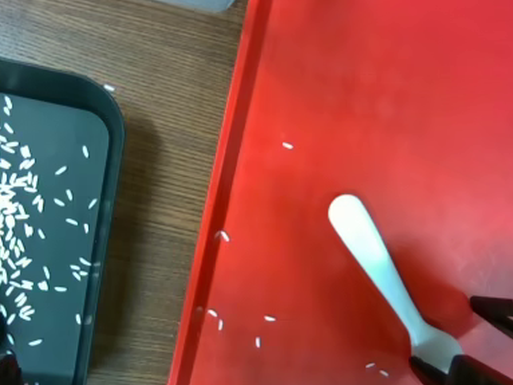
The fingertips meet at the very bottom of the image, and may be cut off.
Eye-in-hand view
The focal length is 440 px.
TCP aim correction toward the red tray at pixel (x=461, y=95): right: 14.2 centimeters / up: 2.4 centimeters
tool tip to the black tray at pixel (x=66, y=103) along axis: 16.1 centimeters
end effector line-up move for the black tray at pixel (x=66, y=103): left: 9.0 centimeters / up: 2.9 centimeters
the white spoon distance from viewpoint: 28.3 centimeters
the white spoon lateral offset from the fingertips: right: 12.9 centimeters
